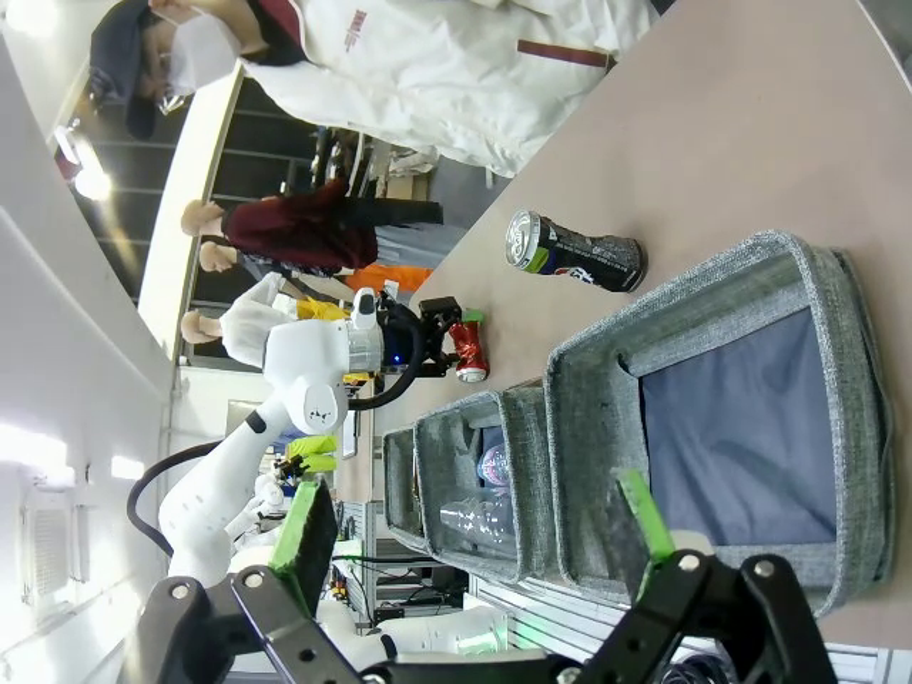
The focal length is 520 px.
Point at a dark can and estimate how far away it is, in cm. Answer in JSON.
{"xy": [576, 250], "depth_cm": 46.0}
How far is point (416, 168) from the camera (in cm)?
409.4
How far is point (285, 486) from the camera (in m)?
2.478
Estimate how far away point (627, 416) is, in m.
0.473
